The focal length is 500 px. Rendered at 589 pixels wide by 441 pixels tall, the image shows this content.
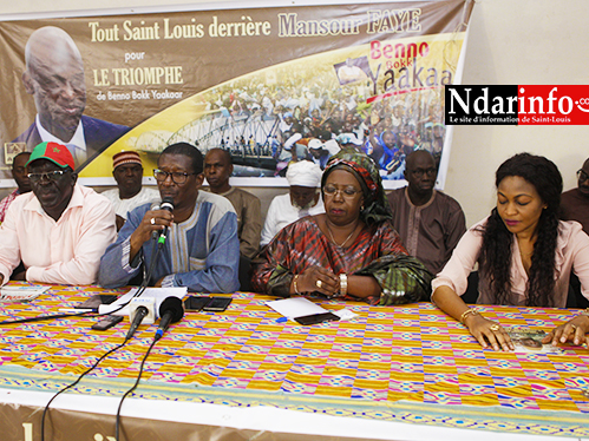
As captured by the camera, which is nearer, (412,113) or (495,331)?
(495,331)

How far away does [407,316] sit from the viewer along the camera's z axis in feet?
6.99

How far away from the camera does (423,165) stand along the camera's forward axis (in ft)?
13.8

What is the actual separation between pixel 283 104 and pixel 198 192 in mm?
2008

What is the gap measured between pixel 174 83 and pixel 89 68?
828mm

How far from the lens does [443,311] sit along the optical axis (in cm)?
220

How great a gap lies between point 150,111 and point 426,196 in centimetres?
261

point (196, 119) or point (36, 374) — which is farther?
point (196, 119)

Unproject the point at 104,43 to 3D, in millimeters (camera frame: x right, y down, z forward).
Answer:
(-1766, -1652, 4504)

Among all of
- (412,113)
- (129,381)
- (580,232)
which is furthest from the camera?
(412,113)

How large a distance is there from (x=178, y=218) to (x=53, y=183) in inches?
27.8

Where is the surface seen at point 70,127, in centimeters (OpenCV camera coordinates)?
(-216, -89, 463)

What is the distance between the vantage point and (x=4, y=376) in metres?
1.41

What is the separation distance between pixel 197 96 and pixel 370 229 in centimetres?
263

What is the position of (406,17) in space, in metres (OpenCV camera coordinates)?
(0.93, -1.70, 4.27)

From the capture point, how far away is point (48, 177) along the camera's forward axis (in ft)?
8.42

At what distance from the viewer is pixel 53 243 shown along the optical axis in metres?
2.68

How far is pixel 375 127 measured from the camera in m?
4.44

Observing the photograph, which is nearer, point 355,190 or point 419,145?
point 355,190

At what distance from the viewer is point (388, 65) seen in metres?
4.35

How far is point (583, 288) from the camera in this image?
89.9 inches

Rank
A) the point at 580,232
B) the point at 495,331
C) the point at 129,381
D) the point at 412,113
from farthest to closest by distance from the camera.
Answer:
the point at 412,113, the point at 580,232, the point at 495,331, the point at 129,381

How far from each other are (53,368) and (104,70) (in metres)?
3.74
